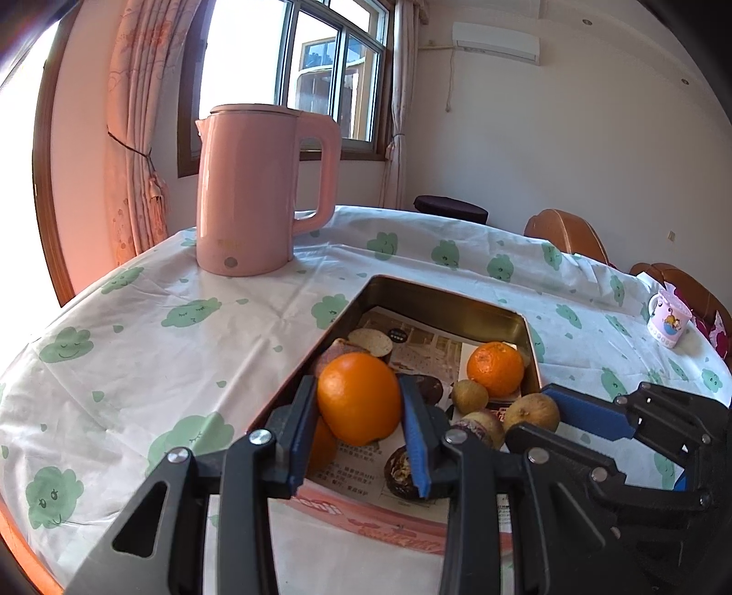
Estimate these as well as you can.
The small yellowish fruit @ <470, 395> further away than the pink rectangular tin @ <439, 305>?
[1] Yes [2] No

[2] No

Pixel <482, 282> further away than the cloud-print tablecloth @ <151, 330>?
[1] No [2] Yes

[2] Yes

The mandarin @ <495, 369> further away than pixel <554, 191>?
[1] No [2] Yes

[1] No

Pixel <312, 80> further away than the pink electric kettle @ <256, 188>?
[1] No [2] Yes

[2] Yes

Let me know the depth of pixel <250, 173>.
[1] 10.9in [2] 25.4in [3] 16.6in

[1] 10.9in

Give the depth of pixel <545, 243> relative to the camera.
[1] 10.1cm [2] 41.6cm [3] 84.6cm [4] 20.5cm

[2] 41.6cm

